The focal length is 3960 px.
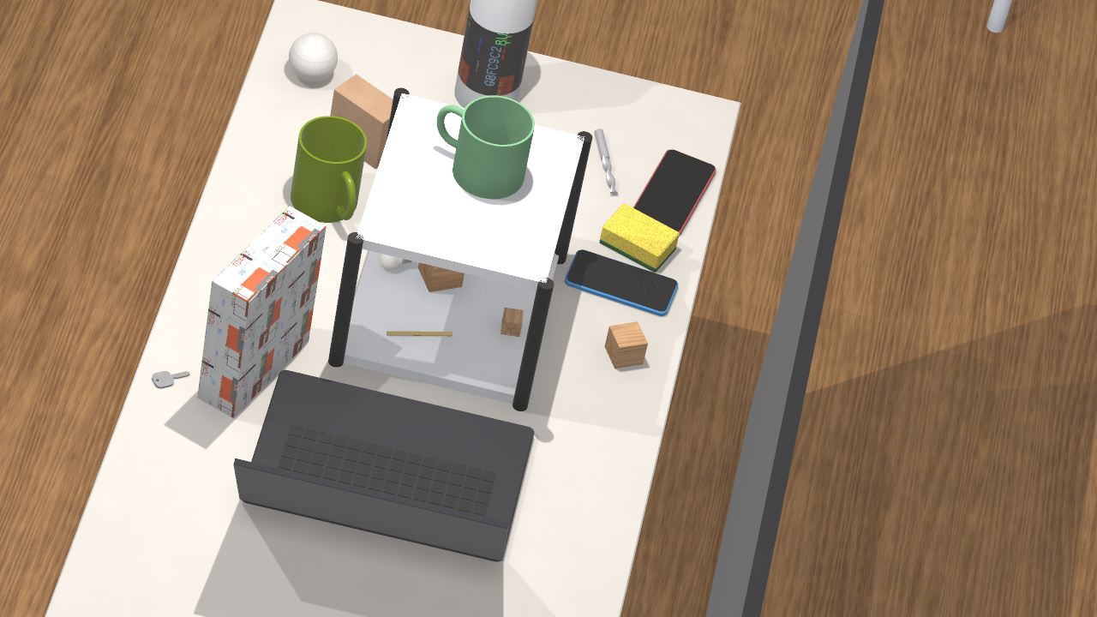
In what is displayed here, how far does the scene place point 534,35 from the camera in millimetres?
6444

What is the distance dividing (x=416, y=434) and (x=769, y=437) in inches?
17.74

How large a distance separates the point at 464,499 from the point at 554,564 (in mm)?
140

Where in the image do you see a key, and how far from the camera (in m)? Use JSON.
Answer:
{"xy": [166, 378], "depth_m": 4.975}

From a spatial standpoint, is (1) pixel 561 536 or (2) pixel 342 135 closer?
(1) pixel 561 536

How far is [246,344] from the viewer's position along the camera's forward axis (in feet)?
15.947

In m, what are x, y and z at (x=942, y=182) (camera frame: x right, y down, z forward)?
(0.631, -0.201, 6.345)

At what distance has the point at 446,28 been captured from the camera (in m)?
6.424

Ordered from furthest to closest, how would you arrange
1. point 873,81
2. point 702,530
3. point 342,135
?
point 873,81
point 702,530
point 342,135

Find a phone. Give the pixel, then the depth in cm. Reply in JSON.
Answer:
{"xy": [675, 189], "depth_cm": 534.2}

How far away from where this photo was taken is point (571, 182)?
500.6cm

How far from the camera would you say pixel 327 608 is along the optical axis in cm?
476.1

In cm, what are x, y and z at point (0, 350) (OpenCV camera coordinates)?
(-80.2, 6.2, 579.4)

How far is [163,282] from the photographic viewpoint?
5.938m

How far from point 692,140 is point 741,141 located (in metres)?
0.924

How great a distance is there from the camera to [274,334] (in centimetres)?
493.4

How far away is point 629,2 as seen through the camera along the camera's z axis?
653.4 cm

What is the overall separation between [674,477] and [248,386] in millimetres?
1053

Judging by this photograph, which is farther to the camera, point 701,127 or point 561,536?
point 701,127
